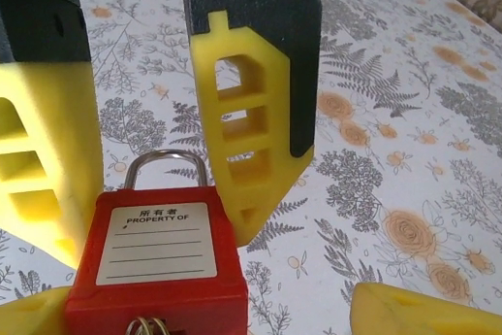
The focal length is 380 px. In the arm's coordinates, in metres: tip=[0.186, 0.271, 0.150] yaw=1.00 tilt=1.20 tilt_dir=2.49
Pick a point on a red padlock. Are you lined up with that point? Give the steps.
Red padlock: at (155, 271)
Where the gripper would land if it went straight down: (219, 303)
Offset right in the picture ≈ -0.017 m
Offset up in the picture ≈ 0.002 m
Picture right, in the arm's axes = (cos(yaw), sin(yaw)) = (cos(1.00), sin(1.00)) = (0.540, 0.841)
Picture up, in the arm's axes = (-sin(yaw), cos(yaw)) = (-0.841, 0.540)
Move = offset right × picture right + offset up × picture up = -0.017 × (0.540, 0.841) + 0.002 × (-0.841, 0.540) = (-0.011, -0.013) m
New position = tip + move = (0.186, 0.271) + (-0.011, -0.013) = (0.175, 0.258) m
Length of the move = √((-0.011)² + (-0.013)²) = 0.017 m
Lined up (within 0.02 m)? 0.017 < 0.02, so yes
